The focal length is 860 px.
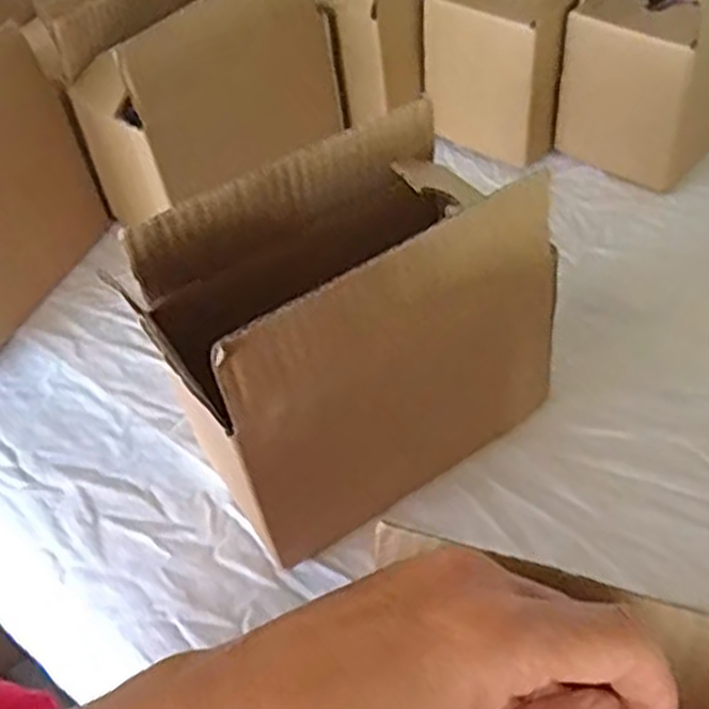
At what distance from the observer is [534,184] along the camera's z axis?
37.1 centimetres

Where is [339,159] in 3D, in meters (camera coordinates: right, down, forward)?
(-0.007, -0.093, 0.414)

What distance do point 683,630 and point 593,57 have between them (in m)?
0.474

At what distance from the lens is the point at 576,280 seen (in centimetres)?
56.7

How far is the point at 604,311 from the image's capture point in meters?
0.537

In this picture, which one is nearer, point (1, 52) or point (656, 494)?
point (656, 494)

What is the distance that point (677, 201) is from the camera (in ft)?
2.030

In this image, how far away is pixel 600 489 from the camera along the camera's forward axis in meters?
0.443

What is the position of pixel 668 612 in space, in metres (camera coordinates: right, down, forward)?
(0.088, 0.072, 0.236)

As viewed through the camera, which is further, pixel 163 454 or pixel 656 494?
pixel 163 454

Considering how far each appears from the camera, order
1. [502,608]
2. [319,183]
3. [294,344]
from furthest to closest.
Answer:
[319,183], [294,344], [502,608]

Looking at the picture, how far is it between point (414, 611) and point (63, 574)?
30.4 cm

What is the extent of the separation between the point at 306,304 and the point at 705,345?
0.290 metres

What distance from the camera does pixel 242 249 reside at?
0.419 meters

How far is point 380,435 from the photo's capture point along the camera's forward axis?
1.316 ft

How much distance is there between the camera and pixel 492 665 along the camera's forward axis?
0.196m

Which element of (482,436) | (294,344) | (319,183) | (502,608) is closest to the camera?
(502,608)

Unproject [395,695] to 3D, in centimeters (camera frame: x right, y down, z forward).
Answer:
(0.9, 7.9, 19.6)

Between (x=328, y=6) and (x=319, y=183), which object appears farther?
(x=328, y=6)

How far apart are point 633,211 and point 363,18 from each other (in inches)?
9.41

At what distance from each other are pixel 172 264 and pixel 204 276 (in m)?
0.021

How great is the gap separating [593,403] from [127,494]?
0.877ft

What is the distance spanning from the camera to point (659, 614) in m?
0.237
